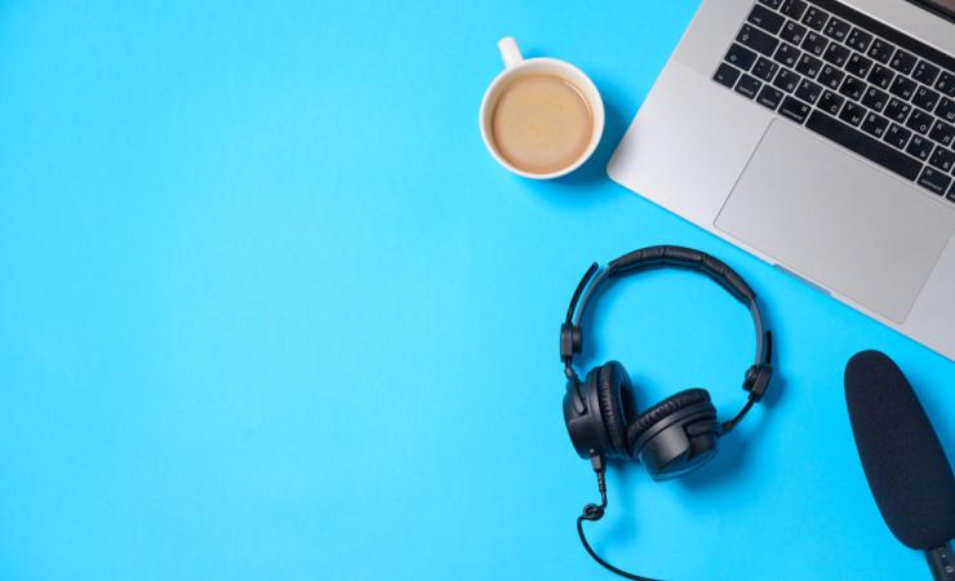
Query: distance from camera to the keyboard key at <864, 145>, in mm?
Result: Approximately 981 mm.
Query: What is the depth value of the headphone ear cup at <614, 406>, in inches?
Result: Approximately 36.6 in.
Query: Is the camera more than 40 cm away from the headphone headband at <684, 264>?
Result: Yes.
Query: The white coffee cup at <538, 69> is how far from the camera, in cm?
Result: Approximately 99.5 cm.
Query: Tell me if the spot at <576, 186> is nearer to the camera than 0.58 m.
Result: No.
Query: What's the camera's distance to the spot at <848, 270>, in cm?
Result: Approximately 98.4 cm.
